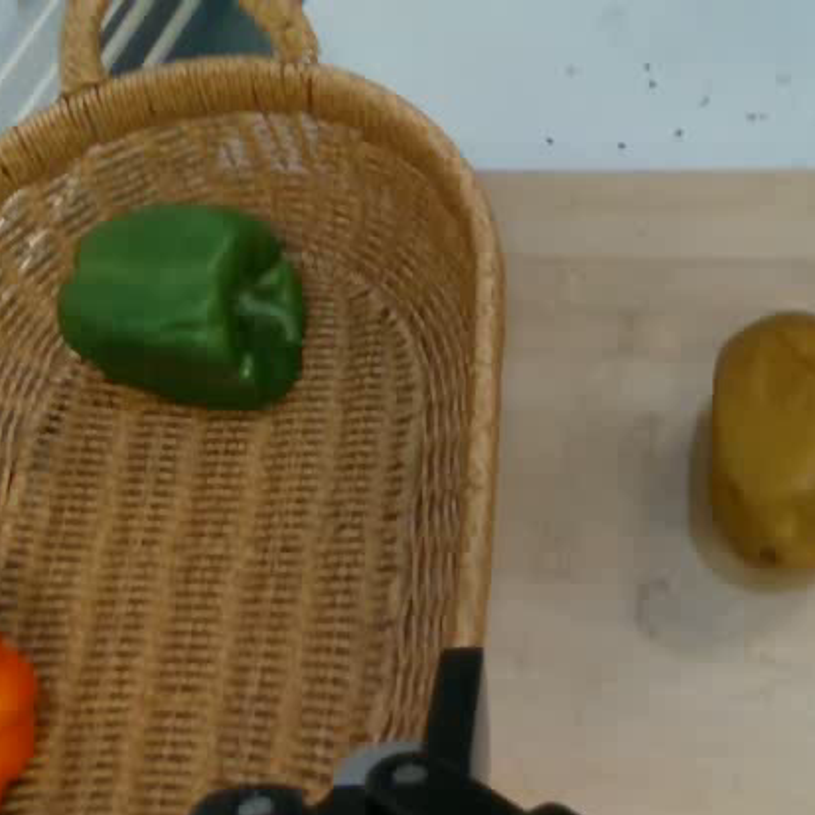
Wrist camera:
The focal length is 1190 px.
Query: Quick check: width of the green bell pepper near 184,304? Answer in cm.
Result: Approximately 9.1 cm.
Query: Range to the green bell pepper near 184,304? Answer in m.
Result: The green bell pepper near 184,304 sits about 0.436 m away.
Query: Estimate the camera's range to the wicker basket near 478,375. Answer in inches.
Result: I'd say 15.1 in.
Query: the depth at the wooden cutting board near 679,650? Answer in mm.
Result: Roughly 412 mm from the viewpoint.
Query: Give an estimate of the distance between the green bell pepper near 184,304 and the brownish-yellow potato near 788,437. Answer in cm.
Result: About 22.0 cm, straight-line.
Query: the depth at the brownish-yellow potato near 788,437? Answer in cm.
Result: 38.0 cm from the camera.
